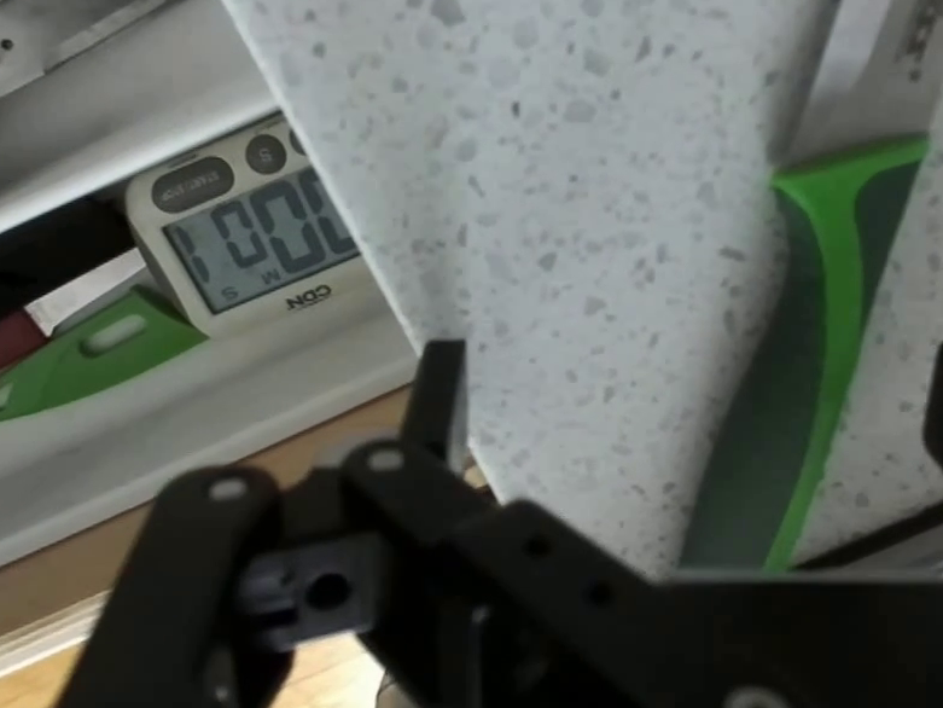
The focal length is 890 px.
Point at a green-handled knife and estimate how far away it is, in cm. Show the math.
Pixel: (855, 148)
Endpoints: (774, 179), (898, 219)
Span in pixels = sqrt((898 - 774)^2 + (219 - 179)^2) = 130 px
Real span: about 2.3 cm
Depth = focal length * real span / span in pixels = 890 * 2.3 / 130 = 15.7 cm
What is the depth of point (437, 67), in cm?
14.4
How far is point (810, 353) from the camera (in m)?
0.159
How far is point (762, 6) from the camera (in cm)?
14.7
